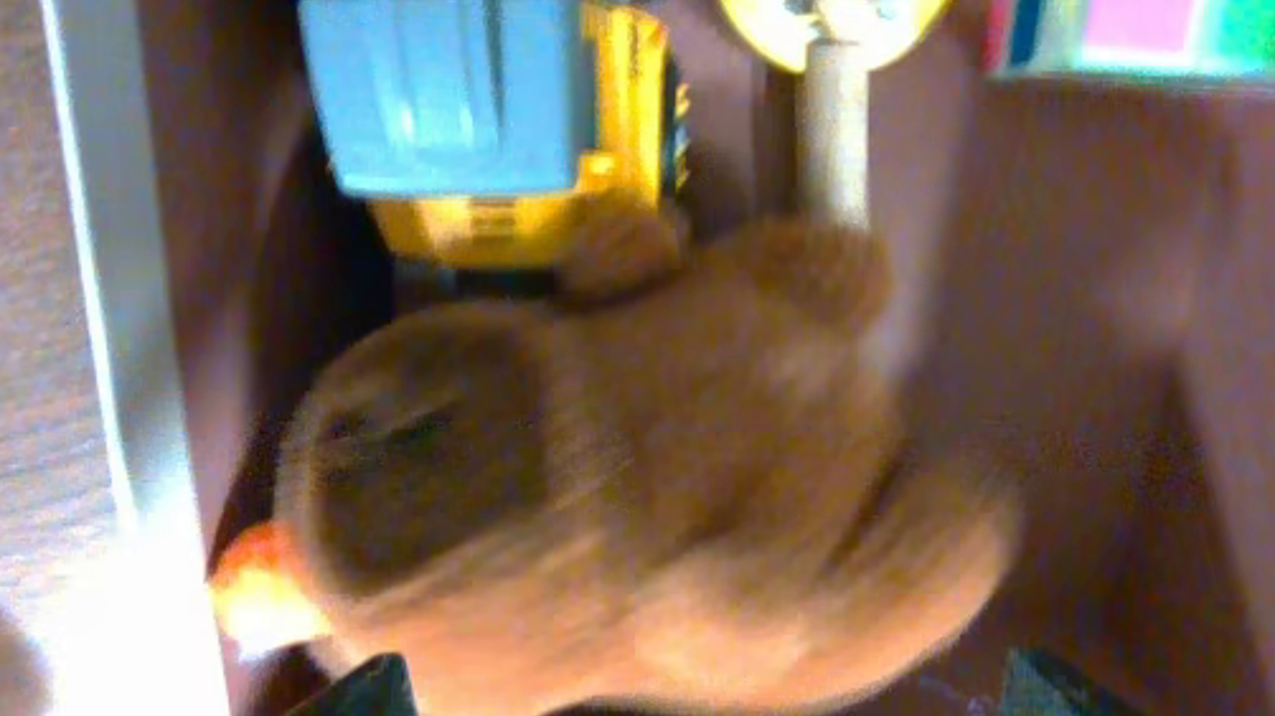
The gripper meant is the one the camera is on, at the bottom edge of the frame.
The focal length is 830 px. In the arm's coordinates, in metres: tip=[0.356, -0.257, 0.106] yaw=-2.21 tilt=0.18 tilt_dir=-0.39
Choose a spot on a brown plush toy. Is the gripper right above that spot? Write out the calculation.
Brown plush toy: at (610, 514)
Spot straight below the gripper: (719, 593)
Error right in the image ≈ -0.016 m
Error up in the image ≈ 0.011 m
Image right, in the arm's axes = (cos(yaw), sin(yaw)) = (cos(-2.21), sin(-2.21)) = (-0.597, -0.803)
Image up, in the arm's axes = (-sin(yaw), cos(yaw)) = (0.803, -0.597)
Move = error right × image right + error up × image up = -0.016 × (-0.597, -0.803) + 0.011 × (0.803, -0.597) = (0.018, 0.006) m
Target = tip + move = (0.356, -0.257) + (0.018, 0.006) = (0.374, -0.251) m
Distance to move = √(0.018² + 0.006²) = 0.019 m
Lined up (within 0.02 m)? 0.019 < 0.02, so yes
